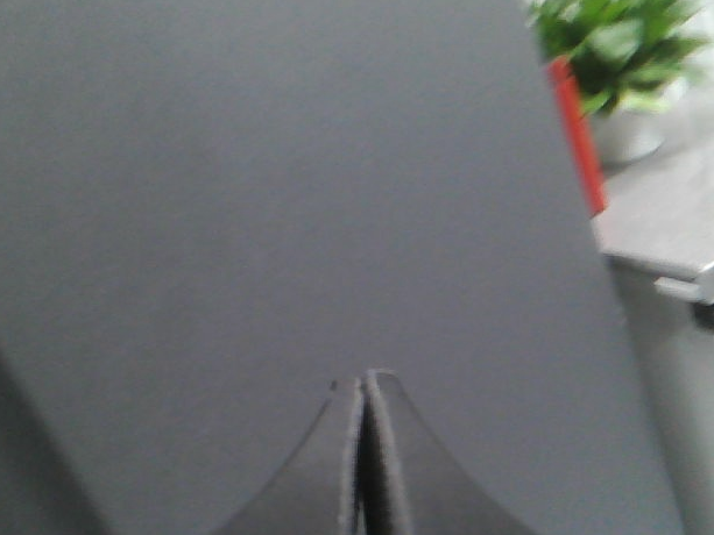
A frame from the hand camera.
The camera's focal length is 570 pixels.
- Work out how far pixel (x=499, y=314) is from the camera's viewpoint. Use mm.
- 464 mm
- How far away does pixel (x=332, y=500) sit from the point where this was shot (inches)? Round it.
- 3 in
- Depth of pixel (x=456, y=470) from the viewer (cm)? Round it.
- 8 cm
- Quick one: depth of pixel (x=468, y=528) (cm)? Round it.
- 6 cm
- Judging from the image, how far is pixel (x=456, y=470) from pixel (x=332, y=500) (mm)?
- 19 mm
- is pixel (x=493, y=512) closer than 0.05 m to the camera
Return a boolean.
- false
